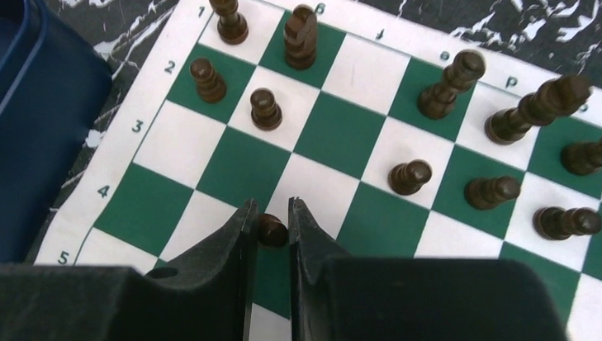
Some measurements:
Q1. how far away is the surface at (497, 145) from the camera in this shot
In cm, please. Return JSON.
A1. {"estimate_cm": 18.3}

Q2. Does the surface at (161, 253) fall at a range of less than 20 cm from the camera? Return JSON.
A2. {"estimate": true}

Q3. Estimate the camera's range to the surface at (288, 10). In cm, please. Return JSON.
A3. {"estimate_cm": 19.9}

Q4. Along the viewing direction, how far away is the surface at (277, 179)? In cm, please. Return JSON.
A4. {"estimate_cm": 18.0}

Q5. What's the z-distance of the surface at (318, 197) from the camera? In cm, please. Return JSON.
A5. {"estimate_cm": 17.8}

